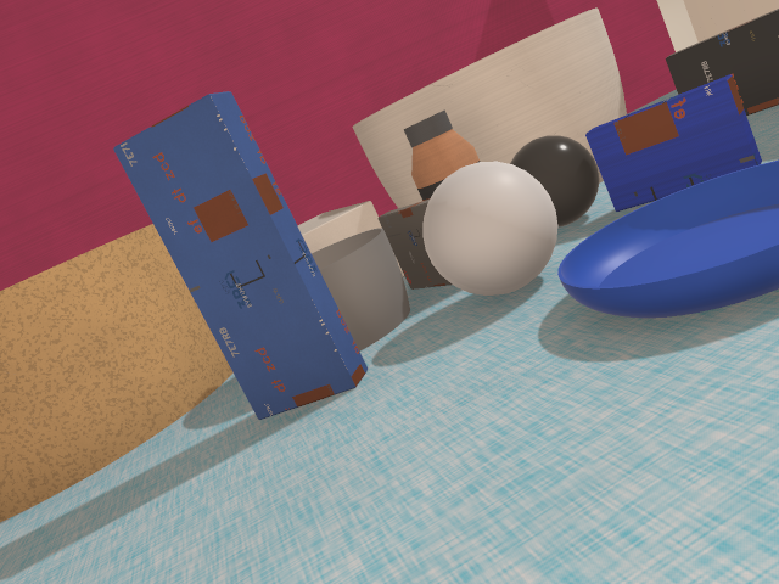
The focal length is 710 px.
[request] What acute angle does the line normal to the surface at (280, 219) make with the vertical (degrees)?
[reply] 90
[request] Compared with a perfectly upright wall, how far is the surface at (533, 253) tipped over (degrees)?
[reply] 27
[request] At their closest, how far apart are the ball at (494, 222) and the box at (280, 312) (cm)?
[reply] 5.4
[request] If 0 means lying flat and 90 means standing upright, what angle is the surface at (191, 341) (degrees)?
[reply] 88
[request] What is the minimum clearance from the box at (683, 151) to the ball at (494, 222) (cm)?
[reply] 6.6
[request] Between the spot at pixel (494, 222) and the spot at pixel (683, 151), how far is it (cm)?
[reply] 13.4
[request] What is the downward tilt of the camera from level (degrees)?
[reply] 11
